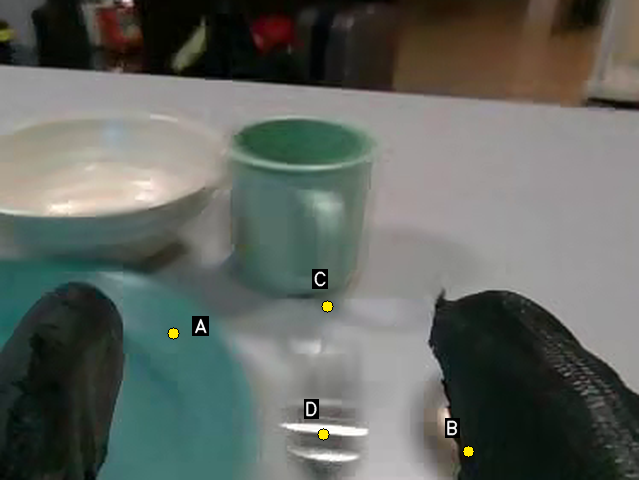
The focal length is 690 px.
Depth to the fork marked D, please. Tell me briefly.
The fork marked D sits 266 millimeters from the camera.
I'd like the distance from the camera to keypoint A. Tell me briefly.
Keypoint A is at a depth of 276 millimeters.
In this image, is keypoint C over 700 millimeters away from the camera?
No.
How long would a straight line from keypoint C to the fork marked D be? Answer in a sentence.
The distance of keypoint C from the fork marked D is about 94 millimeters.
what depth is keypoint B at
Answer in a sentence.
The distance between the camera and keypoint B comes out to 91 millimeters.
